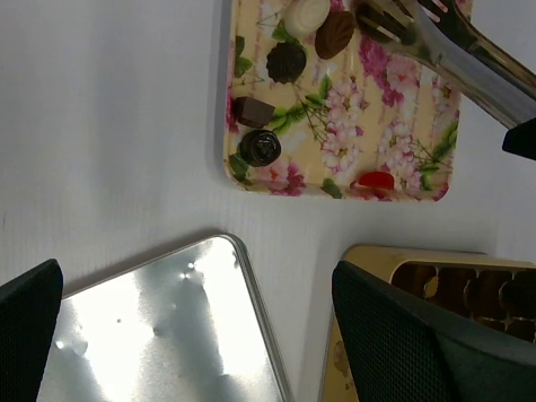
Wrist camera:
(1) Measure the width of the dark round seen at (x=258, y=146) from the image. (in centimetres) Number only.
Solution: 2.8
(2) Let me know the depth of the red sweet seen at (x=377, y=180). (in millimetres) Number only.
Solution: 362
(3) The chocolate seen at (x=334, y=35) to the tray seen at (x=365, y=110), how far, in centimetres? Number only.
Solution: 6.5
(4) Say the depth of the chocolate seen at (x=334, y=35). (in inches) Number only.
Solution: 12.9
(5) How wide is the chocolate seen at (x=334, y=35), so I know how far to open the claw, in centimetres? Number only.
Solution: 2.5
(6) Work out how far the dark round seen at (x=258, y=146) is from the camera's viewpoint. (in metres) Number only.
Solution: 0.315
